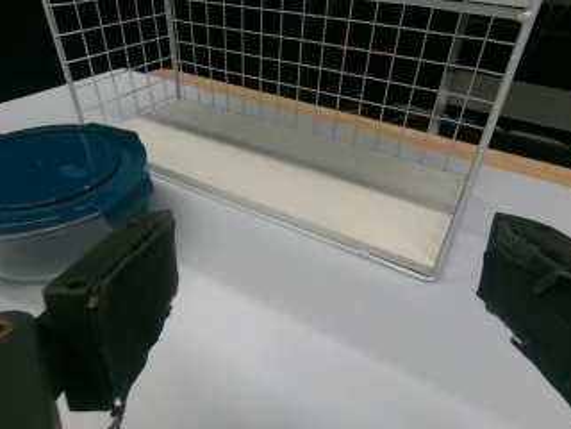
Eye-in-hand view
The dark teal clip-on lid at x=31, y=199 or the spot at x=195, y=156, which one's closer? dark teal clip-on lid at x=31, y=199
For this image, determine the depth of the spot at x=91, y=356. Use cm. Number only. 6.8
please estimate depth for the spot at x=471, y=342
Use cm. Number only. 25.5
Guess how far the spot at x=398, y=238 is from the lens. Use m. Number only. 0.317
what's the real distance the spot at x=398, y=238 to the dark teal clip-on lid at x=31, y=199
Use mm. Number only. 266
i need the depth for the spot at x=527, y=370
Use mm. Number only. 238
